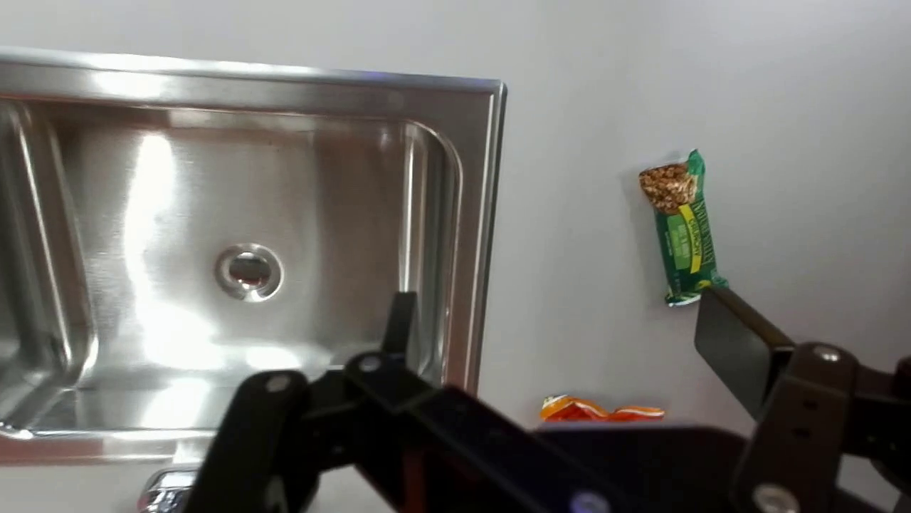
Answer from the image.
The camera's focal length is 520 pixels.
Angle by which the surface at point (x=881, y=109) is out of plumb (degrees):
90°
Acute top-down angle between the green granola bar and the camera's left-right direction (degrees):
70°
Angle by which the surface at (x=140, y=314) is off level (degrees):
6°
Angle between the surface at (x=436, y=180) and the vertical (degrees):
20°
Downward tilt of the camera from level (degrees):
69°
